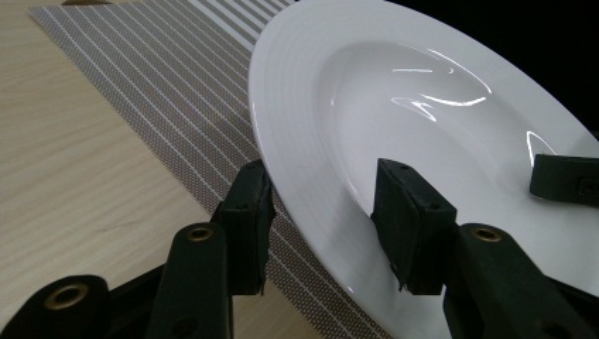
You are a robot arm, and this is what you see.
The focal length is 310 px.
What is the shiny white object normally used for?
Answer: Serving food
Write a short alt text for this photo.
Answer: Black gripper fingers at the rim of a white plate above a striped placemat on a wooden table.
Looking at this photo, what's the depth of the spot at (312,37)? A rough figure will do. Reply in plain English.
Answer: I'd say 148 mm.
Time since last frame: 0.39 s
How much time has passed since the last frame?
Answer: 0.39 s
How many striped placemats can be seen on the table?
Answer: There is one striped placemat.
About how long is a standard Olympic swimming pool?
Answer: An Olympic swimming pool is 50 metres long.
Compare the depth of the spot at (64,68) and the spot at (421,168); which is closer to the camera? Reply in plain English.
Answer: The spot at (421,168) is closer to the camera.
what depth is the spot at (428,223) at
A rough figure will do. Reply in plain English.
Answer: Roughly 71 mm.
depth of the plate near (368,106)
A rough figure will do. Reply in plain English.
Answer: 173 mm, roughly.
